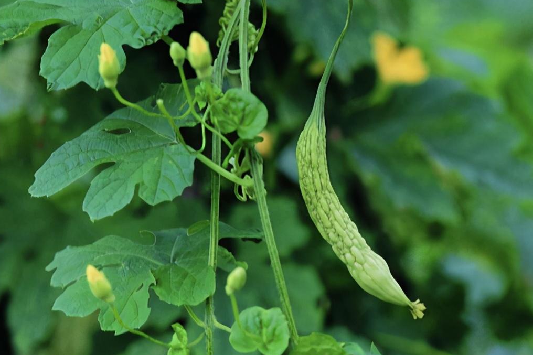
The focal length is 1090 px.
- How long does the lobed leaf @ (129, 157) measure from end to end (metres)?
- Along its longest axis, the lobed leaf @ (129, 157) measures 0.094 meters.
